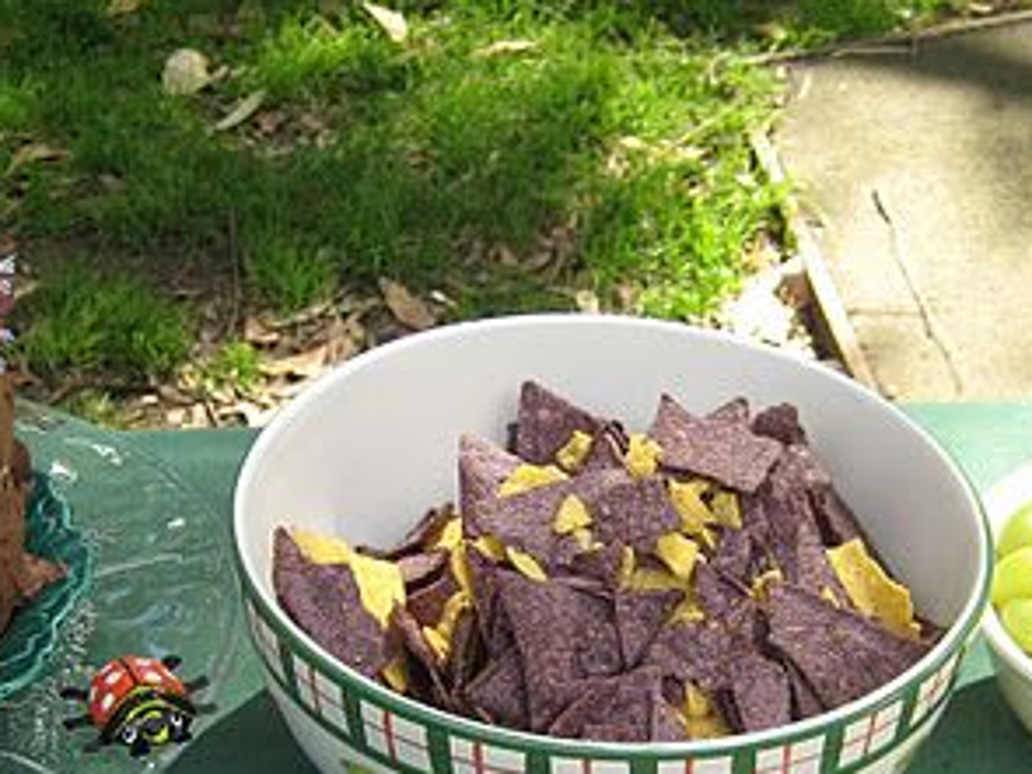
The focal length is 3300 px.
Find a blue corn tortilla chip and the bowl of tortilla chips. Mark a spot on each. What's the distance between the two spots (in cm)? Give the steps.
Blue corn tortilla chip: pixel (834, 646), depth ≈ 106.1 cm
Bowl of tortilla chips: pixel (606, 590), depth ≈ 108.4 cm
Gap across the image ≈ 7.5 cm
Depth gap = 108.4 − 106.1 = 2.3 cm
Straight-line distance = √(gap across the image² + depth gap²) = √(7.5² + 2.3²) = 7.8 cm
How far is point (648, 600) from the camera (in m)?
1.081
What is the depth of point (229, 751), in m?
1.181
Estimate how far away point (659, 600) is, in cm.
108.5
